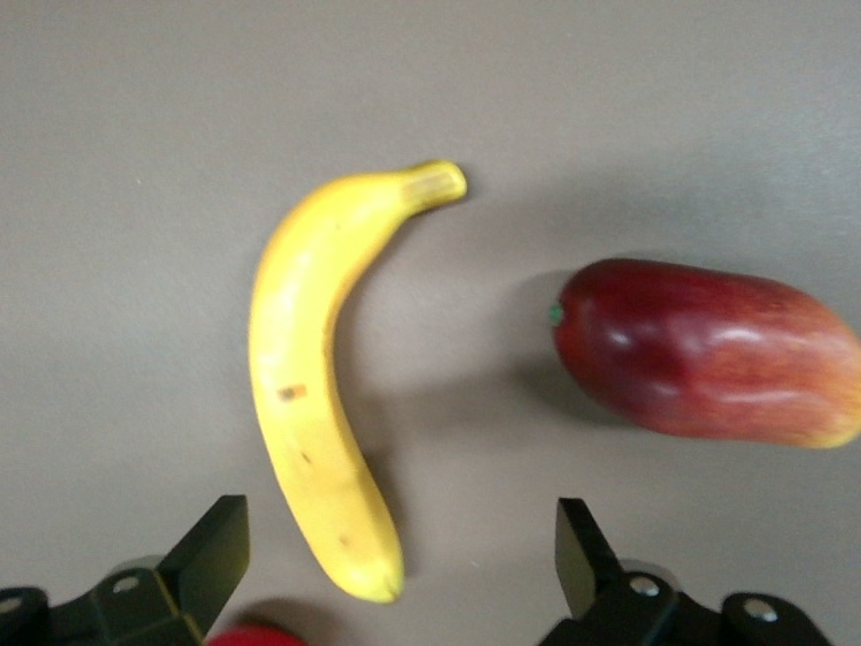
<question>What is the separation between the fingertips and the mango at pixel (706, 350)? A rough figure will do.</question>
<answer>12 cm</answer>
